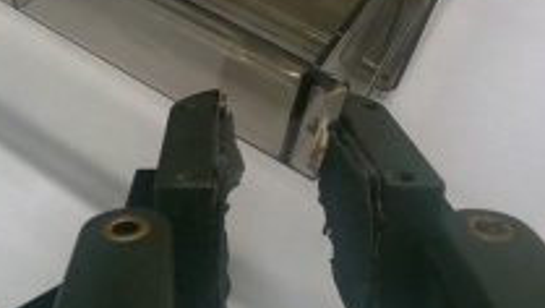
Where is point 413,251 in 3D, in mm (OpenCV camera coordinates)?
(18, 13, 77)

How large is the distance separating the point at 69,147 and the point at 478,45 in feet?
0.44

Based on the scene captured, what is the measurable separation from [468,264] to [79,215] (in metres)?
0.10

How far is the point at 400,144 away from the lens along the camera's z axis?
0.279ft

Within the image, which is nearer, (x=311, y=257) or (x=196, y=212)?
(x=196, y=212)

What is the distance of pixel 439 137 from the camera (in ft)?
0.55

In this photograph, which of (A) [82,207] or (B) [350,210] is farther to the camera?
(A) [82,207]

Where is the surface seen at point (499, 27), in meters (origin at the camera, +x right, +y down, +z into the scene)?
(0.077, -0.043, 0.196)

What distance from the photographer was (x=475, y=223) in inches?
2.92

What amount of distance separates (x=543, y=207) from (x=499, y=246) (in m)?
0.10

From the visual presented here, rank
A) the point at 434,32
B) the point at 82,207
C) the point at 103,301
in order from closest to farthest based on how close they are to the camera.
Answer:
the point at 103,301 → the point at 82,207 → the point at 434,32

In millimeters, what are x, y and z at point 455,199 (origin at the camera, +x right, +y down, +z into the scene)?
(48, 12, 158)

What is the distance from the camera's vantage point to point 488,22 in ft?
0.65

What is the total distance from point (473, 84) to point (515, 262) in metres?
0.12

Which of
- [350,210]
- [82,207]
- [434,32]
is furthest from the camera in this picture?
[434,32]

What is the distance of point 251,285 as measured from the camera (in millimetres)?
139

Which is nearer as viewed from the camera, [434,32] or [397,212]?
[397,212]

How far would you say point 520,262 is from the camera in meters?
0.07

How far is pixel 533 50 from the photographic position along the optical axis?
0.630 feet

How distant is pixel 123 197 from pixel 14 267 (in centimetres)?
3.1

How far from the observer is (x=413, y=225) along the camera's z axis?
7.6 centimetres

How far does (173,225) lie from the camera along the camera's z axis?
0.239 feet
